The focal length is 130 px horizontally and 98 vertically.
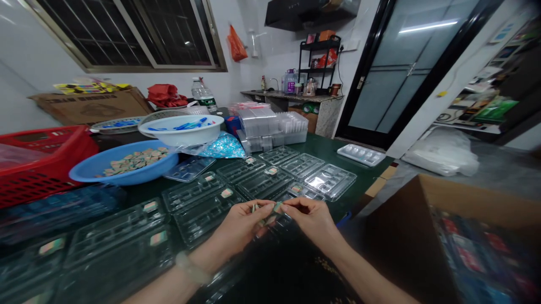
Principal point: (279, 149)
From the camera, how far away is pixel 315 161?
1.727ft

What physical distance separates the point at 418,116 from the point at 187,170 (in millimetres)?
1930

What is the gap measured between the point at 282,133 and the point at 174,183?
455 mm

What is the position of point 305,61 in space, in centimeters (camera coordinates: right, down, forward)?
(30.4, -136.2, 155.2)

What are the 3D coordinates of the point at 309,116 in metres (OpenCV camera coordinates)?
(0.386, -0.548, 1.707)

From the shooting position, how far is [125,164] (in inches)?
19.75

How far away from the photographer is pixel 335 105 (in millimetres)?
1573

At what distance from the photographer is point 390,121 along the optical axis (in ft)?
5.055

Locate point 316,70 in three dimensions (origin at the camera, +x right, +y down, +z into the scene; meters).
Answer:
(0.435, -1.224, 1.551)

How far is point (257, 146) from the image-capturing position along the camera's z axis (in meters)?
0.587

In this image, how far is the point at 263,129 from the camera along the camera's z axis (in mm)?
533

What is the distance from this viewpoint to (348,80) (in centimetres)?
149.5

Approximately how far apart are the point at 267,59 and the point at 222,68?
66.9 centimetres

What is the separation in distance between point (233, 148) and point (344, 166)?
1.481 feet

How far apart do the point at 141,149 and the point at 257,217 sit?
0.668 m

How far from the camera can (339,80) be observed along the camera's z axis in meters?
1.487

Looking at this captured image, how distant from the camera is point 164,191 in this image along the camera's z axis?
410 millimetres

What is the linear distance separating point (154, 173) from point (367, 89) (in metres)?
2.114
